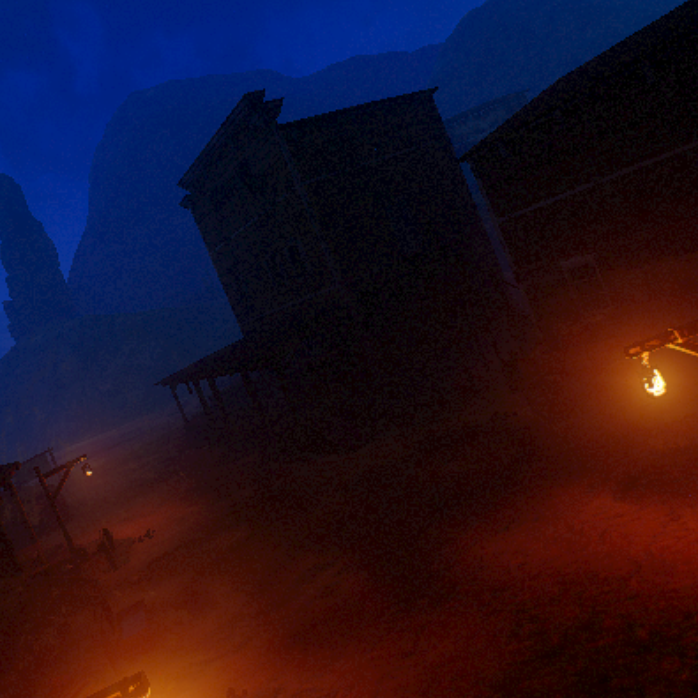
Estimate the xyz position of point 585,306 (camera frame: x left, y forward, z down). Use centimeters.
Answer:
(-639, 1683, -122)

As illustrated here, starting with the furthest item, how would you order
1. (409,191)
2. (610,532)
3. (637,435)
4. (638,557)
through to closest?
(409,191)
(637,435)
(610,532)
(638,557)

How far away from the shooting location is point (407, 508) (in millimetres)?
13091

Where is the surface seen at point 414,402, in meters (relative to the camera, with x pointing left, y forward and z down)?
(-2.25, 21.42, 1.90)

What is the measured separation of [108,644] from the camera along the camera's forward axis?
10262mm

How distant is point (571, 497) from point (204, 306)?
6411 cm

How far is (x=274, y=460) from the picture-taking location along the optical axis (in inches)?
816

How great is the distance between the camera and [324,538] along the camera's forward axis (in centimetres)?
1306

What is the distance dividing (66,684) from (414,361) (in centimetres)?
1635

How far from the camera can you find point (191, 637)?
10.8m

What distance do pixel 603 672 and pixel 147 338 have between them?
60354 mm

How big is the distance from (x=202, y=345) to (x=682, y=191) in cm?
5425

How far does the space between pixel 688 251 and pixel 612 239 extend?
1.67 meters

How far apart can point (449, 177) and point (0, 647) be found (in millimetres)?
22412

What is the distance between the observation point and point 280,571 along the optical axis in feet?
40.0

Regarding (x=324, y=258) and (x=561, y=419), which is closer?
(x=561, y=419)

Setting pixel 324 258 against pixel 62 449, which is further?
pixel 62 449

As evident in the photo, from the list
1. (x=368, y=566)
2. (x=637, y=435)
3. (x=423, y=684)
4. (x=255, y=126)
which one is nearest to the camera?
(x=423, y=684)

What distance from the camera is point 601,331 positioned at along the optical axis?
14.7m

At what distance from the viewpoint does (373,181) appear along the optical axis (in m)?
22.5

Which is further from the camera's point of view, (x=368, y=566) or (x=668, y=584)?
(x=368, y=566)

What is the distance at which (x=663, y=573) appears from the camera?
8.45 meters

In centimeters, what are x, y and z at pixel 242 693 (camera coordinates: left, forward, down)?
(167, 869, 526)
